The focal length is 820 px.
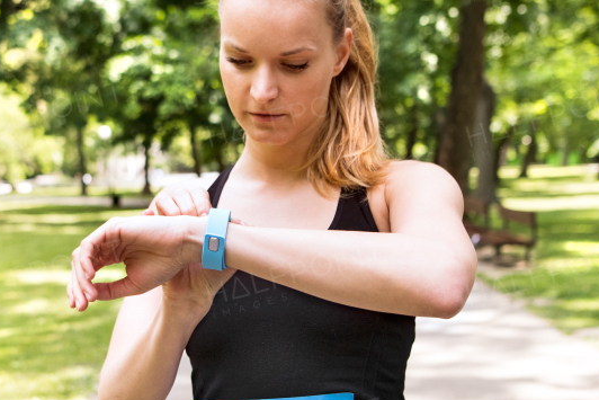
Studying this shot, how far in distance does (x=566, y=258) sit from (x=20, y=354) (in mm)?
9826

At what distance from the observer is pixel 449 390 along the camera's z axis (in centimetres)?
695

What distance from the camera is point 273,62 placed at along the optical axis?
1.45 metres

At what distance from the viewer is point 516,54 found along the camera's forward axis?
84.8 feet

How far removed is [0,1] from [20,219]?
702 cm

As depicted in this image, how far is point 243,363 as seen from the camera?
1.49 m

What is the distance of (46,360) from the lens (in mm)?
8109

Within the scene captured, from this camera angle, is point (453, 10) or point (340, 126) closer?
point (340, 126)

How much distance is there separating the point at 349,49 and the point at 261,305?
1.75 feet

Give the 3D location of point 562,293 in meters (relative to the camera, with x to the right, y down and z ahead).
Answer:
(3.39, 1.23, 11.16)

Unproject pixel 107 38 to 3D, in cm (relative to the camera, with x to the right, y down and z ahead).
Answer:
(-491, -410, 2046)

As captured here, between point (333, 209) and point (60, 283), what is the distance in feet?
37.6

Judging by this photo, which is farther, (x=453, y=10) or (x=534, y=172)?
(x=534, y=172)

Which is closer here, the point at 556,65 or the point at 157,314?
the point at 157,314

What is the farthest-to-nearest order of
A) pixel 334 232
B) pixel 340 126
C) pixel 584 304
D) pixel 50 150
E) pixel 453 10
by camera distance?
pixel 50 150
pixel 453 10
pixel 584 304
pixel 340 126
pixel 334 232

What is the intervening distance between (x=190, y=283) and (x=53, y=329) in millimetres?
8725

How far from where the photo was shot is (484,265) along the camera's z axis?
14.4 m

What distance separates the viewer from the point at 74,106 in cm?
2192

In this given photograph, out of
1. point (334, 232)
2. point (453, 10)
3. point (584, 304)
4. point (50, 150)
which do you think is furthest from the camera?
point (50, 150)

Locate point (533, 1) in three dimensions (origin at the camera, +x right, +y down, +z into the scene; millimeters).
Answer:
(4261, -3667, 15908)

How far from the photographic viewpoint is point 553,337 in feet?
28.7

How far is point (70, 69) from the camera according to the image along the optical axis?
883 inches

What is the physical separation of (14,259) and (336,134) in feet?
46.8
